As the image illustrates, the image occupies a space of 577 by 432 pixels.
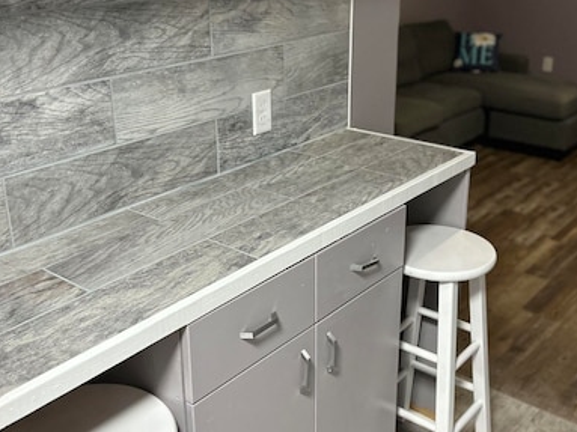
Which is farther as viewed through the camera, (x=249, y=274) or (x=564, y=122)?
(x=564, y=122)

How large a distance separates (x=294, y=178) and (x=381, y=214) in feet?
0.94

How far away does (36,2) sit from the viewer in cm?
144

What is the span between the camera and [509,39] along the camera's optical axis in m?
6.60

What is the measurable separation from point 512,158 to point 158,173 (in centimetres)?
405

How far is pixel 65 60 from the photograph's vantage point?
1.52m

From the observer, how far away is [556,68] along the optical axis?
6410mm

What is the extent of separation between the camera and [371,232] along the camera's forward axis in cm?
176

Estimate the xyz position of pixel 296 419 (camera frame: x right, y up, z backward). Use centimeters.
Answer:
(2, -47, -167)

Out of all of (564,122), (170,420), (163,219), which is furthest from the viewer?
(564,122)

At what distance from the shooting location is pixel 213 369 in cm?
140

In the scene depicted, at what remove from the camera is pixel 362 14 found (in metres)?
2.33

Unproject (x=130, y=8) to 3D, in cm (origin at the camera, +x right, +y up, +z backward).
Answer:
(-36, 47, -162)

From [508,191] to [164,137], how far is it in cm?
331

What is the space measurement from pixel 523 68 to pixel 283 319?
493 centimetres

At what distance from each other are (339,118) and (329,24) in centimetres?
31

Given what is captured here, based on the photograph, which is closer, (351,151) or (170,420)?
(170,420)

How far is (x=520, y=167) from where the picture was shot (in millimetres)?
5107

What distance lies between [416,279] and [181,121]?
888mm

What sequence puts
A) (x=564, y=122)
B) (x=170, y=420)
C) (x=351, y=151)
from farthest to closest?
1. (x=564, y=122)
2. (x=351, y=151)
3. (x=170, y=420)

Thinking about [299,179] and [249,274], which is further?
[299,179]

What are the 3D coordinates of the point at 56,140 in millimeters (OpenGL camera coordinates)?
(-502, 163, -1546)

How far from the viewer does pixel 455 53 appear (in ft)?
19.2
